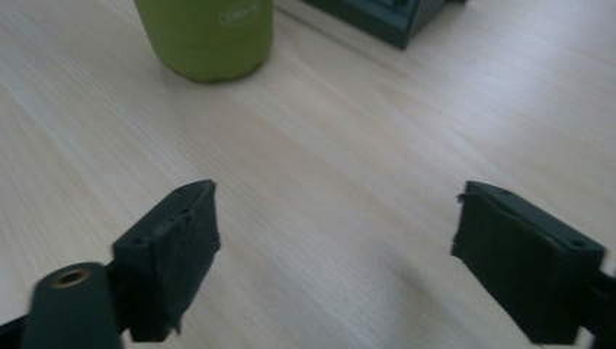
Prompt: From this vantage point, how far off is point (323, 82)?
Response: Measured from the camera, point (323, 82) is 0.183 metres away.

Prompt: camera to point (270, 314) distance pls
Response: From where the picture was taken, point (270, 314) is about 0.111 metres away.

Prompt: How far does the camera sit from point (246, 319)?
Response: Point (246, 319) sits 0.110 metres from the camera.

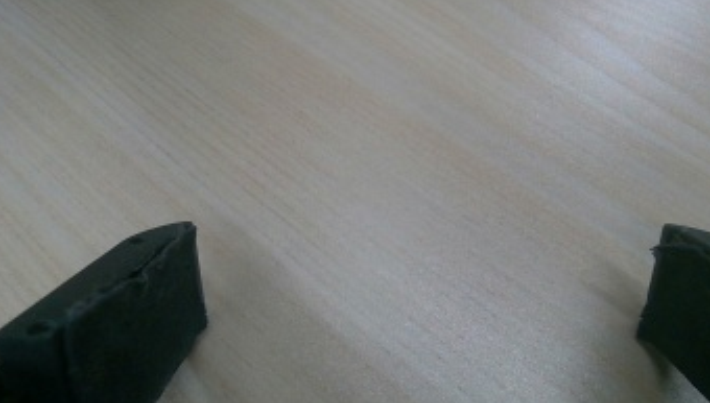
Prompt: From this vantage point, how far off is point (625, 310)?
Response: Measured from the camera, point (625, 310) is 0.096 metres away.

Prompt: camera to point (15, 88) distance pls
Response: From where the picture was taken, point (15, 88) is about 0.132 metres away.

Prompt: How far does the camera sit from point (207, 272)?
Response: Point (207, 272) sits 0.104 metres from the camera.

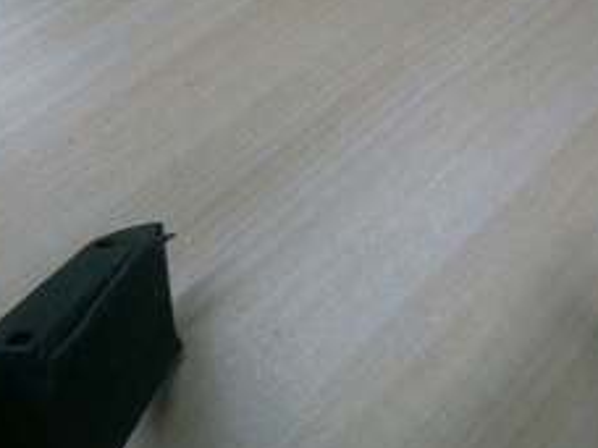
Prompt: From this vantage point, how far off is point (360, 383)?
Response: Measured from the camera, point (360, 383) is 0.100 metres away.

Prompt: camera to point (284, 197) distance pls
Response: From where the picture was taken, point (284, 197) is about 0.119 metres away.

Prompt: How far does the camera sit from point (258, 184)?
Response: Point (258, 184) sits 0.121 metres from the camera.

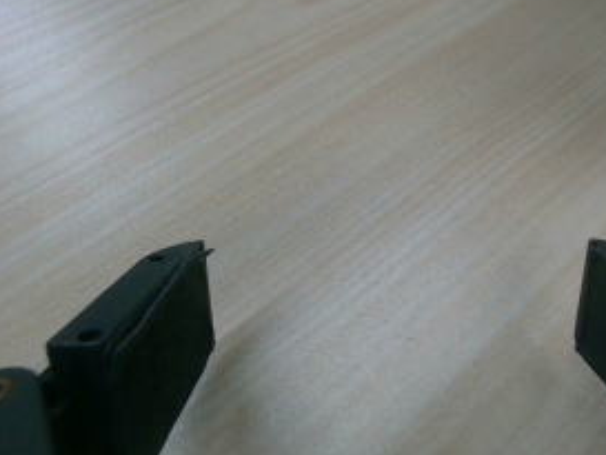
Prompt: From this vantage point, how far off is point (245, 393)?
Response: Measured from the camera, point (245, 393) is 0.109 metres away.

Prompt: camera to point (145, 369) distance pls
Response: From where the picture was taken, point (145, 369) is about 0.072 metres away.

Prompt: How far does the camera sit from point (127, 103)?
Response: Point (127, 103) sits 0.163 metres from the camera.

